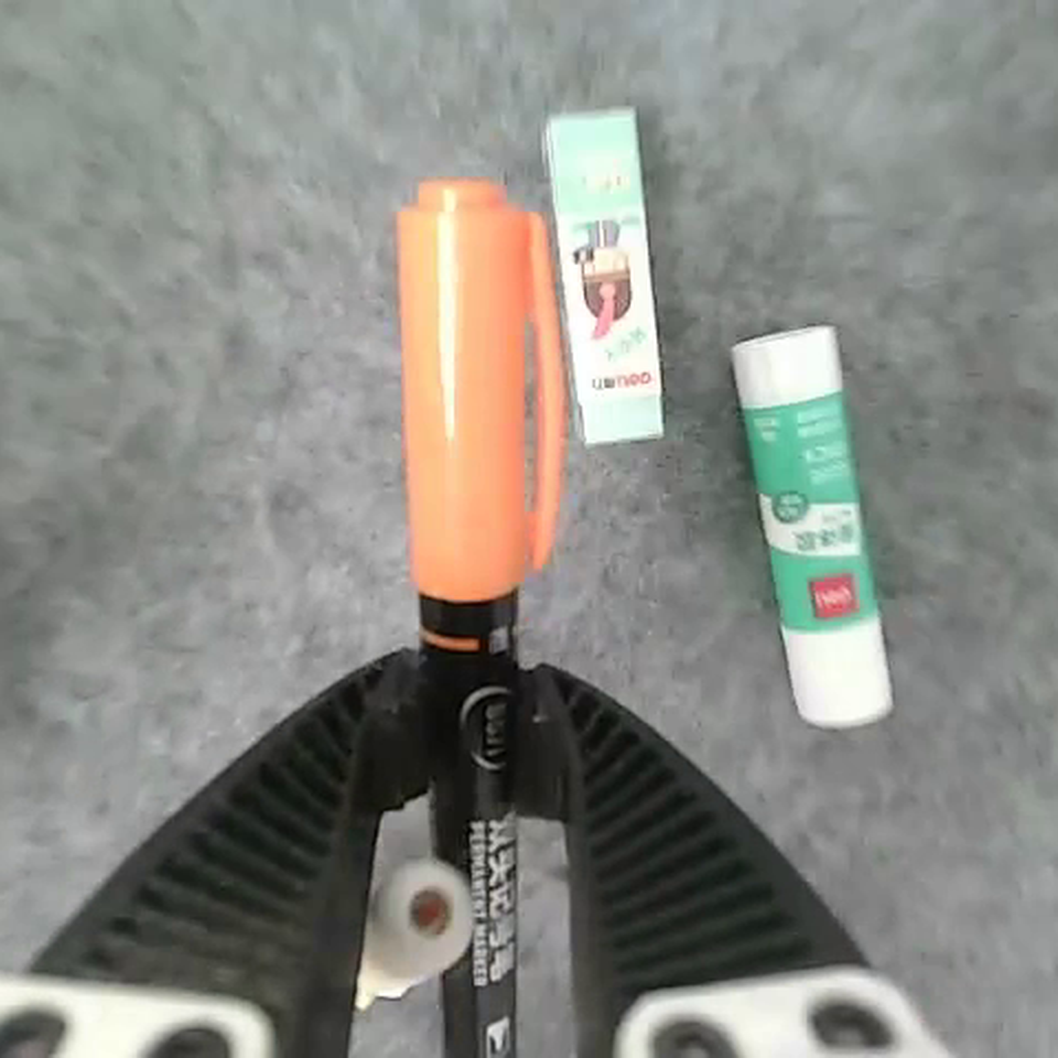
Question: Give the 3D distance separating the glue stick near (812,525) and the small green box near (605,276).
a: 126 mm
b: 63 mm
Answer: b

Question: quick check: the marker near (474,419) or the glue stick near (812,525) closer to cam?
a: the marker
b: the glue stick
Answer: a

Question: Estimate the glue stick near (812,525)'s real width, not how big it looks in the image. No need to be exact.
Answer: 19 mm

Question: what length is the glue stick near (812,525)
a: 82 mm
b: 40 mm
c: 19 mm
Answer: a

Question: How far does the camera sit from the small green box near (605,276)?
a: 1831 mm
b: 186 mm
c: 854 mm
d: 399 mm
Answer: b

